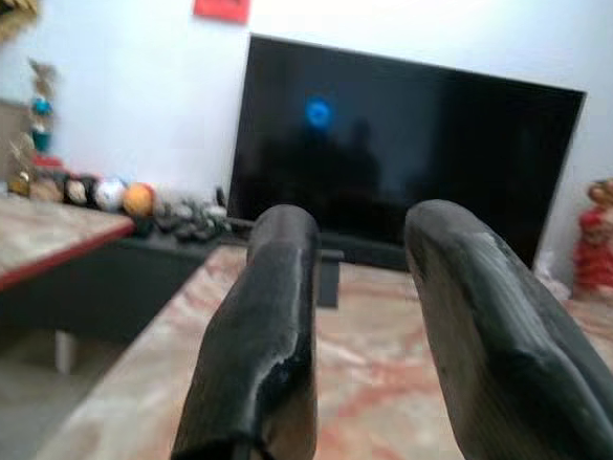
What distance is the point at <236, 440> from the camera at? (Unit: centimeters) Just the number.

8.0

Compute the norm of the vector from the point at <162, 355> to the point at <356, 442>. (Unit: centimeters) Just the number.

20.1

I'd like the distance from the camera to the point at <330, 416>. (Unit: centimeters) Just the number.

36.1

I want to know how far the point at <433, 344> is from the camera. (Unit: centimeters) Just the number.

8.4

